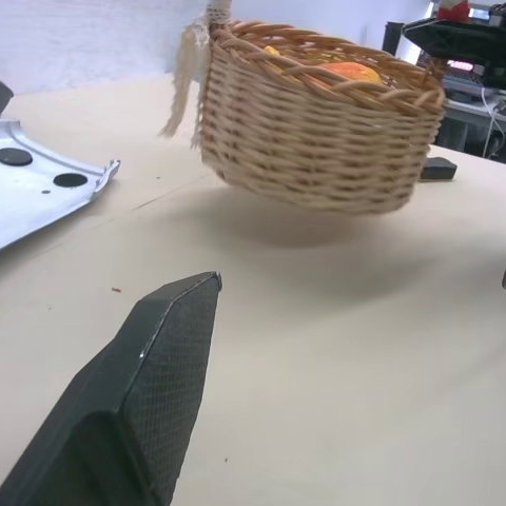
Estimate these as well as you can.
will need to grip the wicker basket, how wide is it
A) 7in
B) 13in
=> A
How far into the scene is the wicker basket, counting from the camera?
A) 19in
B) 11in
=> B
